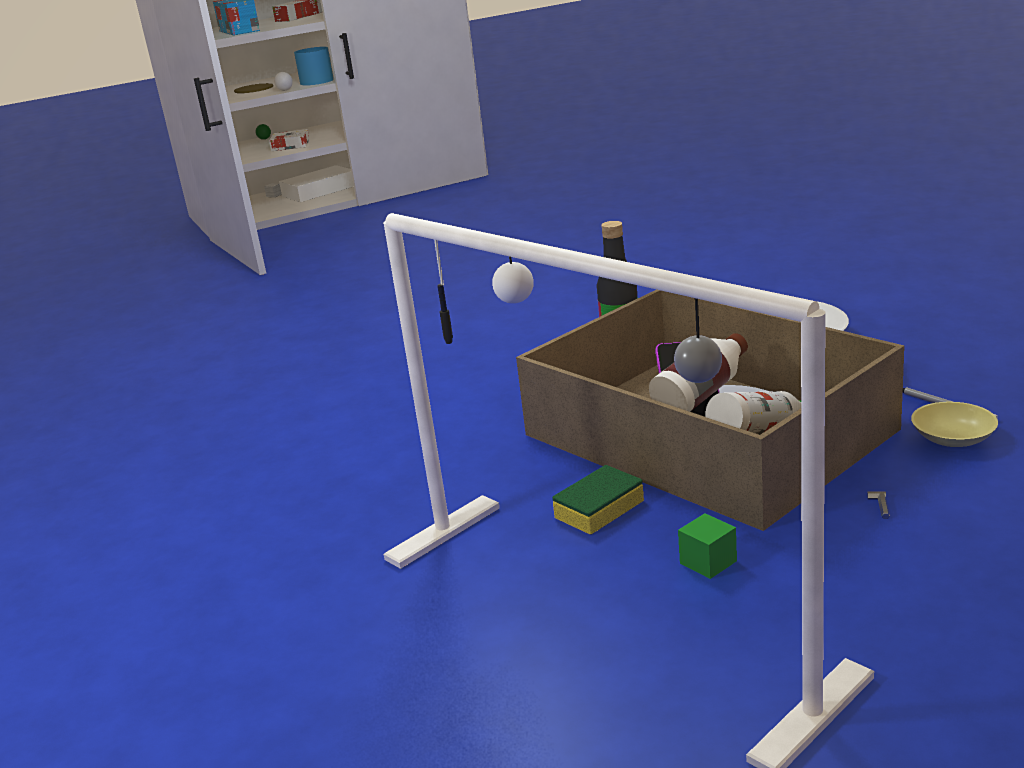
Looking through the camera, point (108, 378) is about one hundred ninety-one centimetres away.
Looking through the camera, point (812, 163) is about two hundred sixty-two centimetres away.
Looking through the camera, the bottle at (752, 409) is about one hundred thirty-two centimetres away.
Looking through the camera, the ball at (513, 282) is about one hundred five centimetres away.
Looking through the camera, the plug at (445, 316) is about one hundred sixteen centimetres away.
Looking through the camera, the hex key at (881, 501) is about one hundred twenty-eight centimetres away.
